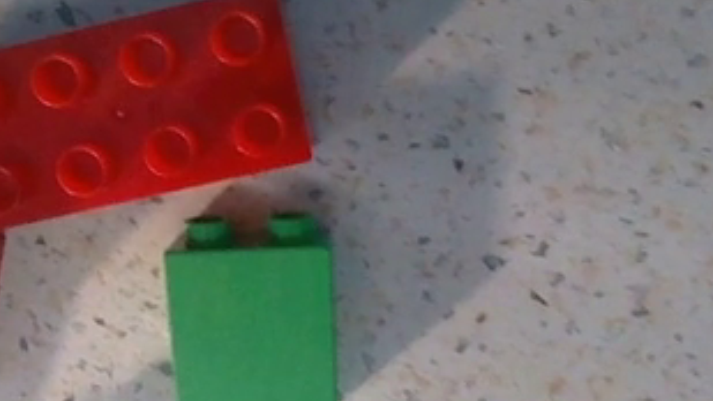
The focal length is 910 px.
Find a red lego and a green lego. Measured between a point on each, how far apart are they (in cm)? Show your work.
Red lego: pixel (169, 100), depth ≈ 15.9 cm
Green lego: pixel (252, 309), depth ≈ 17.1 cm
Gap in the image plane ≈ 4.0 cm
Depth gap = 17.1 - 15.9 = 1.2 cm
Distance = √(gap in the image plane² + depth gap²) = √(4.0² + 1.2²) = 4.2 cm
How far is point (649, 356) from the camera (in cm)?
18.5
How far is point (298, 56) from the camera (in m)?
0.175
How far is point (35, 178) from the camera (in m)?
0.163
